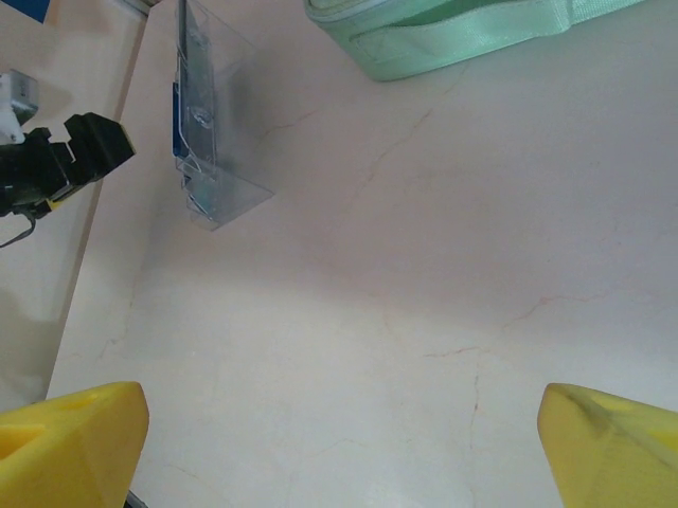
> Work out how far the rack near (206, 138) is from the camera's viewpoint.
37.3 cm
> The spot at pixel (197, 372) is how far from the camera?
42.7 cm
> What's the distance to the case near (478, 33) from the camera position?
26.8 cm
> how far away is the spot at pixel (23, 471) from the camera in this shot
6.0 cm
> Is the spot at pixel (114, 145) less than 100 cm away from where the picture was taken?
Yes
